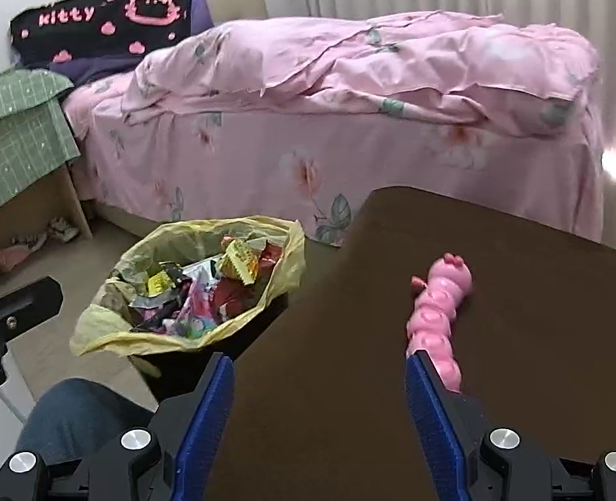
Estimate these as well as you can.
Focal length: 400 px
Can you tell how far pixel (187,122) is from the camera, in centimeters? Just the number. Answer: 93.3
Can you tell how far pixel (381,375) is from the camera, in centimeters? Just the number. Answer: 27.6
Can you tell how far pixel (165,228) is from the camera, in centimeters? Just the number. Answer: 49.8
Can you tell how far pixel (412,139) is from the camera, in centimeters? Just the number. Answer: 58.2
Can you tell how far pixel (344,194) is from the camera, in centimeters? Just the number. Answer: 71.9
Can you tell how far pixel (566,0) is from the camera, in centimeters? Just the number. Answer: 148.1
